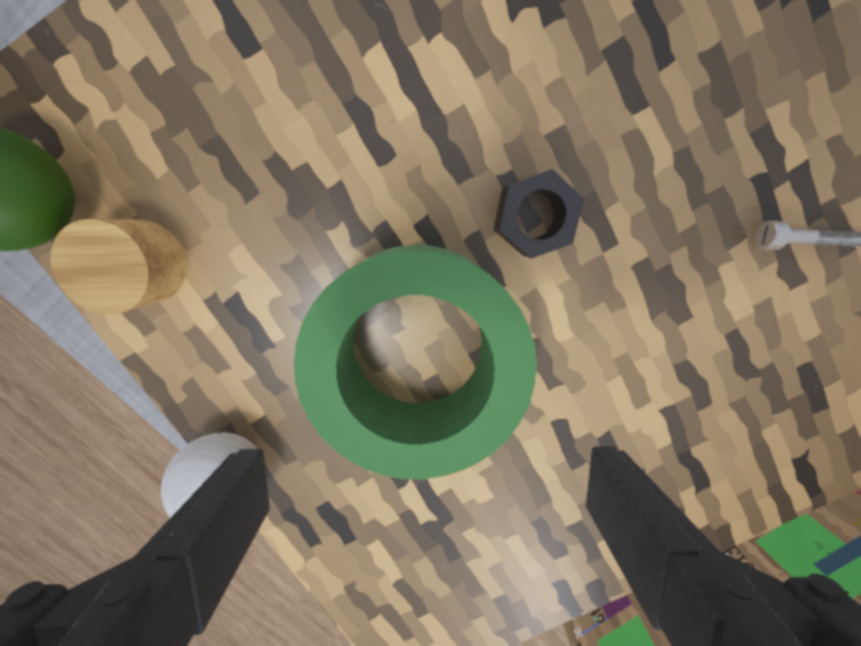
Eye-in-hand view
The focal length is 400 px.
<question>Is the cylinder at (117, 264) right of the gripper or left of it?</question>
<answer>left</answer>
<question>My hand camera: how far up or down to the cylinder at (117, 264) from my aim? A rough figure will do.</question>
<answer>up by 2 inches</answer>
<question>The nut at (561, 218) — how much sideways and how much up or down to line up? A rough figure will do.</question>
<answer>right by 3 inches and up by 3 inches</answer>
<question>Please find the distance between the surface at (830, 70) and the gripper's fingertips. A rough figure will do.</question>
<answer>around 11 inches</answer>
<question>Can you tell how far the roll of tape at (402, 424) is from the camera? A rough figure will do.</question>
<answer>around 9 inches</answer>
